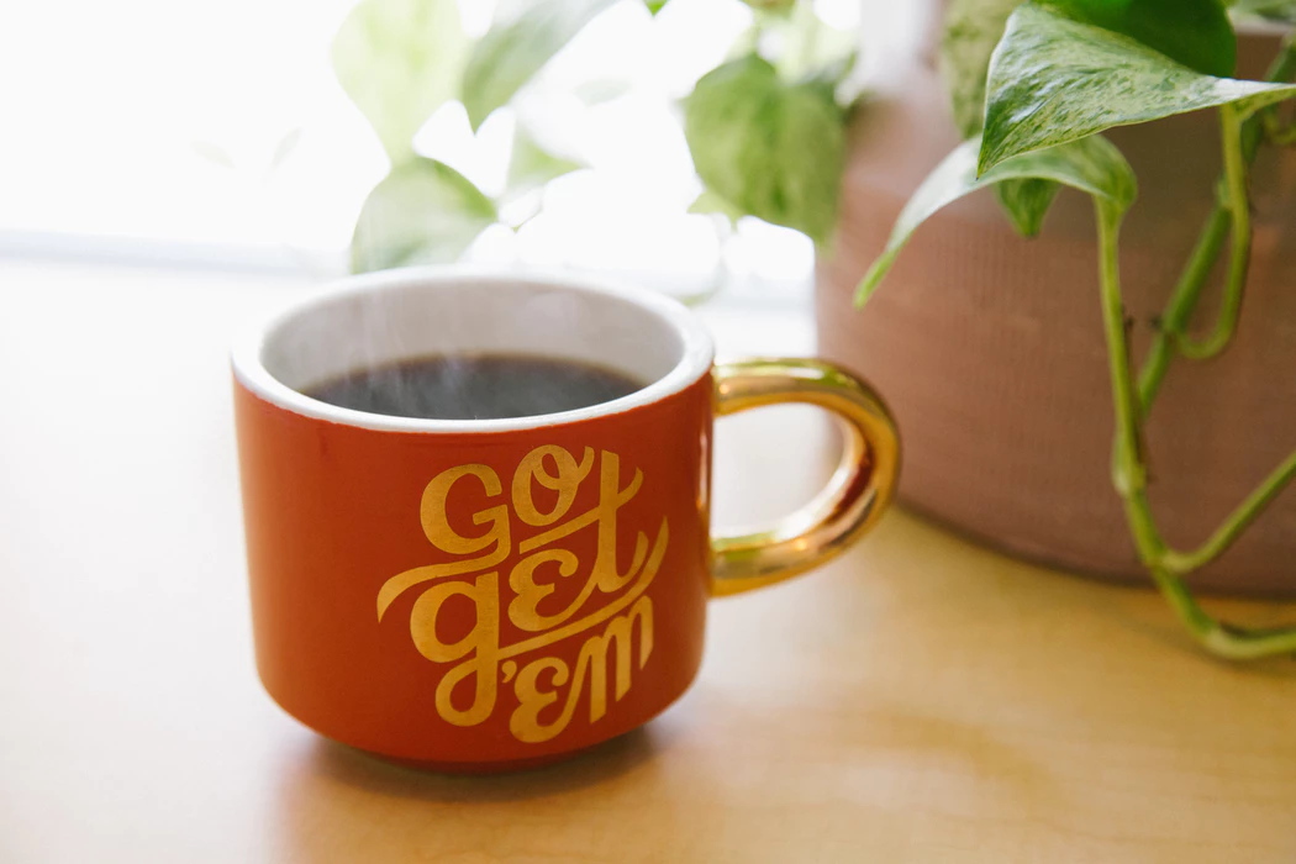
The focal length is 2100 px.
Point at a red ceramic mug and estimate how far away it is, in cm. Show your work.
Location: (509, 519)
Edge pixels: (249, 559), (897, 451)
Size in the image = sqrt((897 - 249)^2 + (559 - 451)^2) = 657 px
Physical size ≈ 12.2 cm
Depth = focal length * physical size / size in the image = 2100 * 12.2 / 657 = 39.0 cm
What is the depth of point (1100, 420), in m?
0.47
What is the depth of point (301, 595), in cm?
39.0
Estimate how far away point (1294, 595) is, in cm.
47.8
